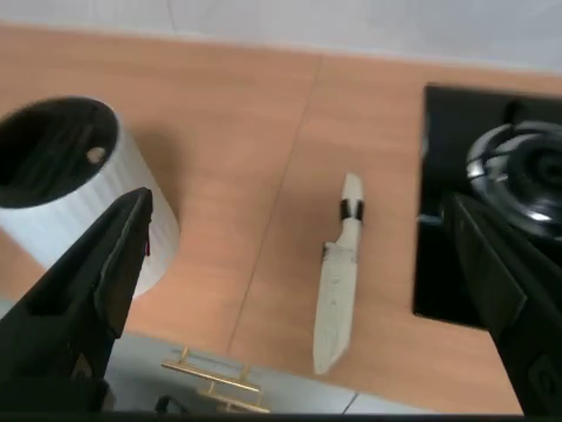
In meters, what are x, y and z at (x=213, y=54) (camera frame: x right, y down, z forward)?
(-0.137, -0.316, 0.764)

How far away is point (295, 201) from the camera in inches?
21.63

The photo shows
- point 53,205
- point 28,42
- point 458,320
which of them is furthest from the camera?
point 28,42

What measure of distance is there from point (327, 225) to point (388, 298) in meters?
0.124

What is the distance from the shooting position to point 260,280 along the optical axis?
481 mm

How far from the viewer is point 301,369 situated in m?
0.422

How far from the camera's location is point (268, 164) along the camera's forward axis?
0.588 meters

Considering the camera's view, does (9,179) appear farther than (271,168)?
No

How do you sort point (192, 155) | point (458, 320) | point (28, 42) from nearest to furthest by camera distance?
point (458, 320) → point (192, 155) → point (28, 42)

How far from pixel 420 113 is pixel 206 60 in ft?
1.379

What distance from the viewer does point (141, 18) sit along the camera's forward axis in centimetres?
79.3

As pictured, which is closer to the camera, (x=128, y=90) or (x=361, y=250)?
(x=361, y=250)

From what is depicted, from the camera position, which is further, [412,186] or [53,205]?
[412,186]

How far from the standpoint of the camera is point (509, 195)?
0.538 meters

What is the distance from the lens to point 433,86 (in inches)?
26.80

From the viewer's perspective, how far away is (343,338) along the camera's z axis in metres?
0.427

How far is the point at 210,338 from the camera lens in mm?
442

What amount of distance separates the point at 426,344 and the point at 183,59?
2.190 feet

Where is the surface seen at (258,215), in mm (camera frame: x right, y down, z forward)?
(-33, 6, 538)

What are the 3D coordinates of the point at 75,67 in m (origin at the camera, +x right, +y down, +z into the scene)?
(-0.423, -0.295, 0.764)

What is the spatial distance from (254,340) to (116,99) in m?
0.519

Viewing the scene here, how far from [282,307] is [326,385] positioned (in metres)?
0.098

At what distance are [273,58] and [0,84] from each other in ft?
1.809
